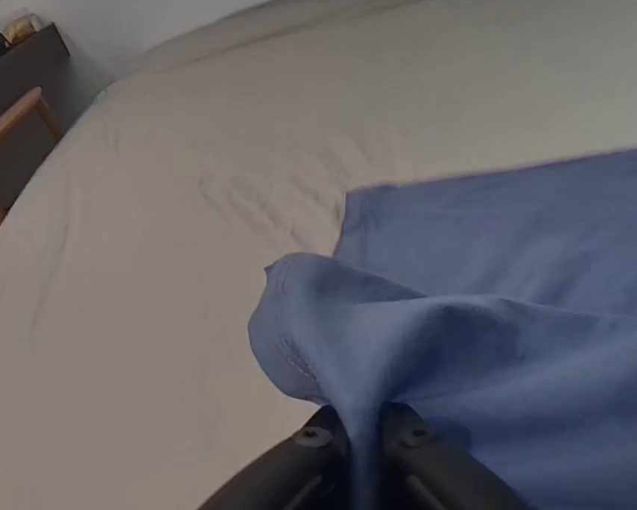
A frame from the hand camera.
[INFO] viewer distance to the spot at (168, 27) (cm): 119.0
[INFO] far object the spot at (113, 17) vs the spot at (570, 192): spot at (113, 17)
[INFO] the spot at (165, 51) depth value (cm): 110.9
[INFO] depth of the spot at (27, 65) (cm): 105.2
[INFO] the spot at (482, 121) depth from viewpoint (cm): 44.7
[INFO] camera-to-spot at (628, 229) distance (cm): 27.1
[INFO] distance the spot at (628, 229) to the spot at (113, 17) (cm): 148.6
